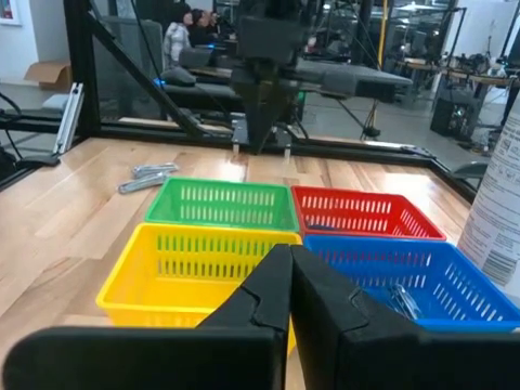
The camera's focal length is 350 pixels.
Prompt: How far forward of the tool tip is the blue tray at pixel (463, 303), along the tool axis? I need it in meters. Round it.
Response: 0.16 meters

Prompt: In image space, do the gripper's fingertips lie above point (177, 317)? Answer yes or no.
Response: yes

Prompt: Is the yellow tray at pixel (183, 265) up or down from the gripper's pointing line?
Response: down

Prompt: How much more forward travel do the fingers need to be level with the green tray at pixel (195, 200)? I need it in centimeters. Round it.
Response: 31 centimeters

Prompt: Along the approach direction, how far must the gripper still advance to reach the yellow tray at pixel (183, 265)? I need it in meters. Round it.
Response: 0.20 meters

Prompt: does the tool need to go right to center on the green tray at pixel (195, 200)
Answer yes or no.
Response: no

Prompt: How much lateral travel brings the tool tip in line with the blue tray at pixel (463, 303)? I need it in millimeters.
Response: right: 167 millimeters

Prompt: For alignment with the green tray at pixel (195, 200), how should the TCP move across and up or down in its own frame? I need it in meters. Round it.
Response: left: 0.09 meters, down: 0.10 meters

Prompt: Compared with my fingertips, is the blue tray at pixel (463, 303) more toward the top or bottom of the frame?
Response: bottom

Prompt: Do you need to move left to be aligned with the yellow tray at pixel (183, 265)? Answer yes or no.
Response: yes

